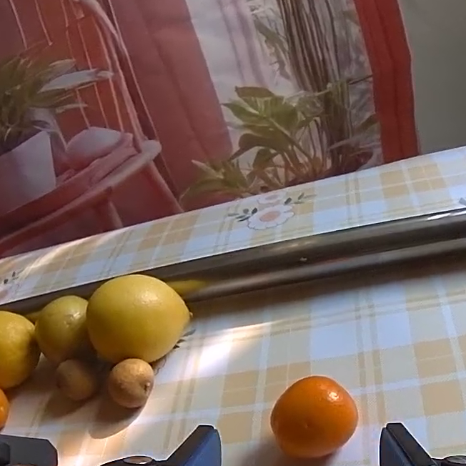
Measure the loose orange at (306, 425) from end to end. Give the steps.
Actual size ≈ 3.9 cm
Endpoints: (282, 450), (344, 388)
Size in the image = sqrt((344 - 282)^2 + (450 - 388)^2) = 88 px
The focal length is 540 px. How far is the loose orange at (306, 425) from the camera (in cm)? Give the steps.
Distance from the camera = focal length * actual size / size in the image = 540 * 3.9 / 88 = 23.9 cm
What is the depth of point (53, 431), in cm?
30.0
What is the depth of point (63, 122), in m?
0.66
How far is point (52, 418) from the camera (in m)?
0.31
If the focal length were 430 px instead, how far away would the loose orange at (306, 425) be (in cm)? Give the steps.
Distance from the camera = focal length * actual size / size in the image = 430 * 3.9 / 88 = 19.1 cm
